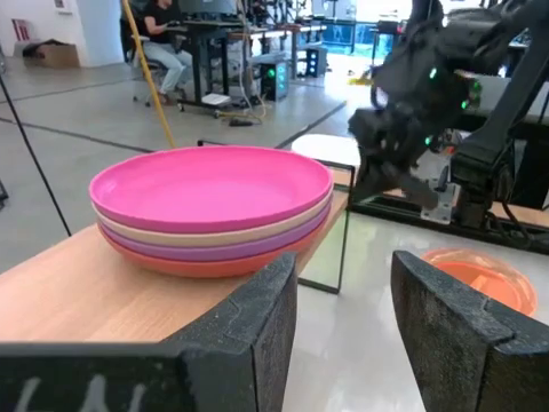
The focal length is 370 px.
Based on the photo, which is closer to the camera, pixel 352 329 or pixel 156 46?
pixel 352 329

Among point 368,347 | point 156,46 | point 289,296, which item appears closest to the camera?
point 289,296

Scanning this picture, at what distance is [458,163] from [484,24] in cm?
23.9

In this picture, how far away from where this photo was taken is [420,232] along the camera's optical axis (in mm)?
610

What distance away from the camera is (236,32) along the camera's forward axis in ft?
12.588

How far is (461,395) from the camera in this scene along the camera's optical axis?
63mm

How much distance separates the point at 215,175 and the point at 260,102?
4.240 metres

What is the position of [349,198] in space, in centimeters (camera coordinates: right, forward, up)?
(8.9, 43.0, 0.9)

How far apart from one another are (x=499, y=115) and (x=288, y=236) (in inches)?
17.47

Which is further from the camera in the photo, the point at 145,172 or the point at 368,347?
the point at 368,347

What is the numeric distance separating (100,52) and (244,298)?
21.061ft

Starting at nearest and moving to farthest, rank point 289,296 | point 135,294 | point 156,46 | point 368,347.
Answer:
point 289,296
point 135,294
point 368,347
point 156,46

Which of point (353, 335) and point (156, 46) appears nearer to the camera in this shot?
point (353, 335)

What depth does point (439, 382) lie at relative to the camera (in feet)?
0.235

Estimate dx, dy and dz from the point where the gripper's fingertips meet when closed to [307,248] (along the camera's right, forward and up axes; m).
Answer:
(0.007, 0.211, -0.017)

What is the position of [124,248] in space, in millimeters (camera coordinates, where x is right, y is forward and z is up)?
(-103, 268, -30)

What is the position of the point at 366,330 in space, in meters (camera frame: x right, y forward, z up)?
(0.110, 0.430, -0.148)

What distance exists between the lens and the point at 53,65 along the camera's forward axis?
5771 mm

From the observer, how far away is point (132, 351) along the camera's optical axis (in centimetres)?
3.7

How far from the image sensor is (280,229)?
25.6cm

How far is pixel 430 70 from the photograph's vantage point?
37.1 centimetres

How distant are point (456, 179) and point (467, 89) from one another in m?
0.212

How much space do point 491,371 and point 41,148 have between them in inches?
146.08

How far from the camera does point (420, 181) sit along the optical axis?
43.5cm

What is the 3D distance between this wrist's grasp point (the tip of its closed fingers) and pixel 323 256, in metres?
0.457

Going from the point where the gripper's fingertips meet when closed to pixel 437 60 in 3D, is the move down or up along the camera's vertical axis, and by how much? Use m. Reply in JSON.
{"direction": "up", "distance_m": 0.173}

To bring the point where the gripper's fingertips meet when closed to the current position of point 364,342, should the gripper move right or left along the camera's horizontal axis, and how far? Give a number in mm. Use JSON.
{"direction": "right", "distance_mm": 82}
